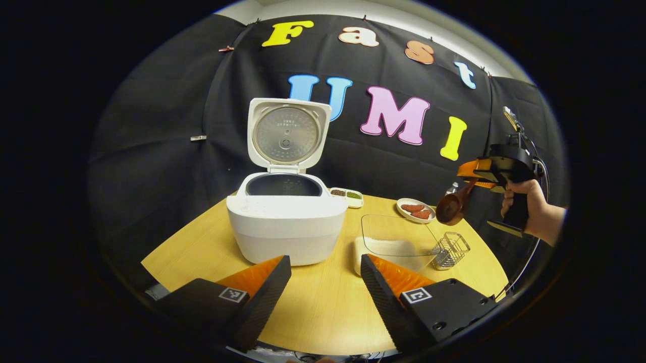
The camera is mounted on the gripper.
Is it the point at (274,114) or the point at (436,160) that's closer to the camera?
the point at (274,114)
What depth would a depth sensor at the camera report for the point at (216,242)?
34.1 cm
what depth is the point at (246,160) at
83.5 cm
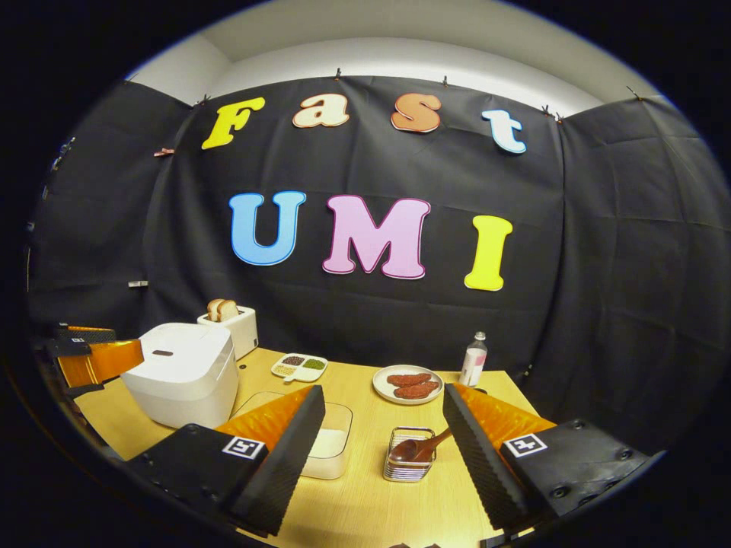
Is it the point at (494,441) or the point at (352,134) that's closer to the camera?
the point at (494,441)
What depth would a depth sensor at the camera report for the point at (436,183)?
80.5 cm
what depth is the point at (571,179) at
70.6 cm
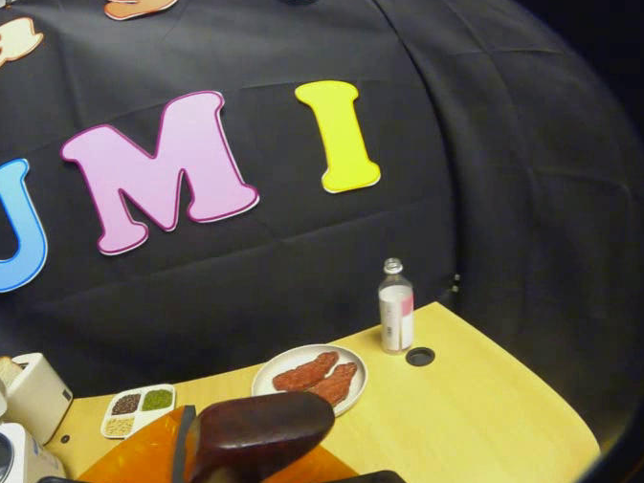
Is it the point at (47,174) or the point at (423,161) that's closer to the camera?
the point at (47,174)
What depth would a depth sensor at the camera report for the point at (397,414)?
39.7 cm
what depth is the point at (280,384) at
49.9 cm
